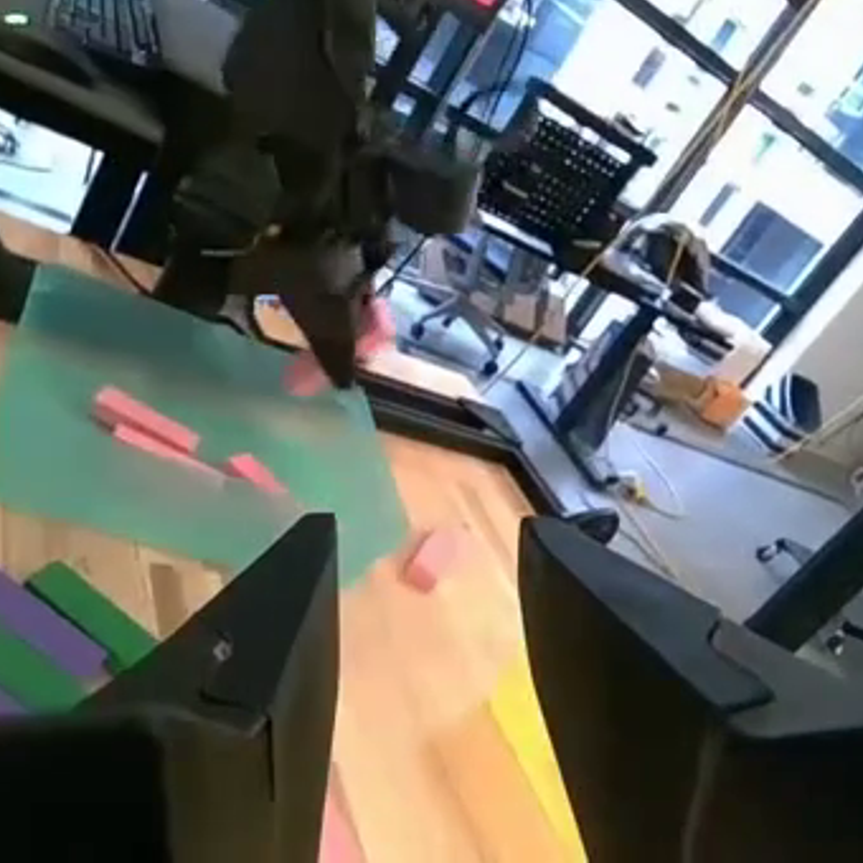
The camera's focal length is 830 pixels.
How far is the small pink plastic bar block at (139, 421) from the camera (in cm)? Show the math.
Real size ≈ 7.3 cm
Endpoints: (95, 399), (195, 449)
Apparent size = √((195 - 95)² + (449 - 399)²) = 112 px
Depth = focal length · real size / apparent size = 830 · 7.3 / 112 = 54.1 cm
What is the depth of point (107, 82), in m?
0.969
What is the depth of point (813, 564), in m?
2.240
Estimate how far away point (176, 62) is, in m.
0.955
